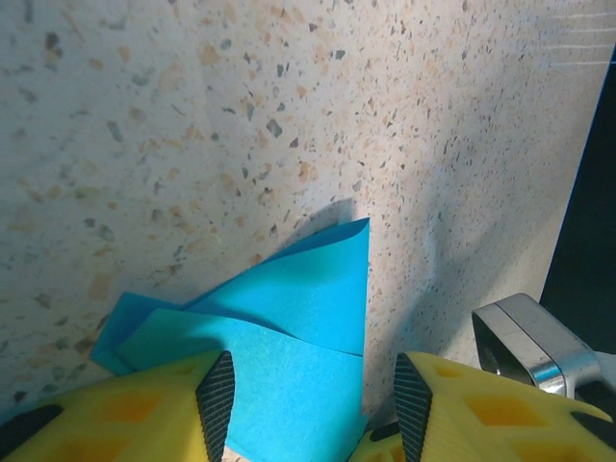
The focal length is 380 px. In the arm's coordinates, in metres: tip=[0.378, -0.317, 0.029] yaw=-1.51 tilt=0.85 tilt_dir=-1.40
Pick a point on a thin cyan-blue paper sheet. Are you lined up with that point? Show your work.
Thin cyan-blue paper sheet: at (287, 318)
Where the gripper would land if lowered vertically: (265, 337)
Offset right in the image: about 0.008 m
Offset up in the image: about 0.002 m
Image right, in the arm's axes = (cos(yaw), sin(yaw)) = (cos(-1.51), sin(-1.51)) = (0.061, -0.998)
Image up, in the arm's axes = (-sin(yaw), cos(yaw)) = (0.998, 0.061)
Move = offset right * image right + offset up * image up = 0.008 * (0.061, -0.998) + 0.002 * (0.998, 0.061) = (0.002, -0.008) m
New position = tip + move = (0.378, -0.317) + (0.002, -0.008) = (0.380, -0.325) m
Distance to move = sqrt(0.002^2 + (-0.008)^2) = 0.008 m
Lined up (within 0.02 m)? 0.008 < 0.02, so yes
